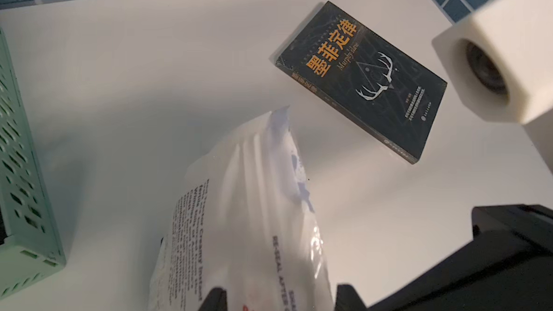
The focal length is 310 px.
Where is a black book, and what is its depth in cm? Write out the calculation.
Position in the image: (336, 58)
Edge pixels: (301, 31), (431, 124)
Span in pixels = √((431 - 301)² + (124 - 31)²) = 160 px
True span ≈ 20.6 cm
Depth = focal length × true span / span in pixels = 310 × 20.6 / 160 = 39.9 cm
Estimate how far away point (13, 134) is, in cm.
25.1
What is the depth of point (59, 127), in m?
0.302
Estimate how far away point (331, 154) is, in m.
0.361
